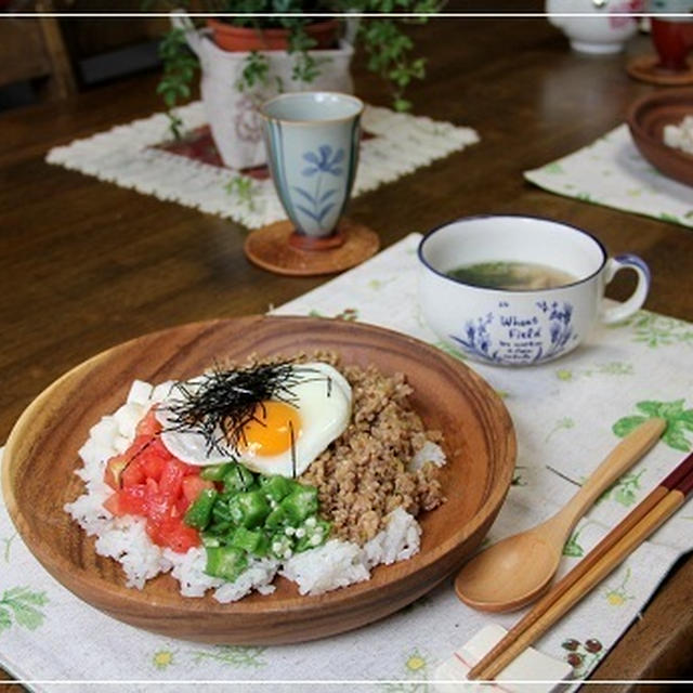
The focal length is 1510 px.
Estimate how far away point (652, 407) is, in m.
0.880
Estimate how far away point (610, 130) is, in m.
1.302
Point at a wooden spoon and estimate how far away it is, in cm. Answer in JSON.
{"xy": [546, 539], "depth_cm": 77.0}
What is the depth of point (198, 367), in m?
0.865
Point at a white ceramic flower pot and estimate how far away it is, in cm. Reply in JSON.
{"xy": [245, 104], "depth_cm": 117.9}
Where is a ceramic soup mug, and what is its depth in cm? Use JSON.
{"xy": [522, 308], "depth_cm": 86.7}
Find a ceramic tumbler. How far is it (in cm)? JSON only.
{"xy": [313, 160], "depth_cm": 102.9}
